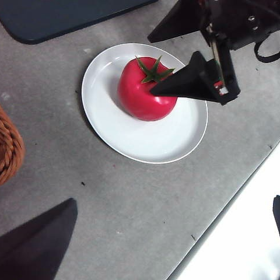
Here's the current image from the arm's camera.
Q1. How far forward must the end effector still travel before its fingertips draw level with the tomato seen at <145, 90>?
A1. 224 millimeters

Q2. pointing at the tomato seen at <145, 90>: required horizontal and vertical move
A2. 39 millimeters left; 15 millimeters up

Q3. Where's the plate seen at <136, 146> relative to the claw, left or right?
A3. Left

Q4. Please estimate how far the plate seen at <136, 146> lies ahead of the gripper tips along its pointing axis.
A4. 230 millimeters

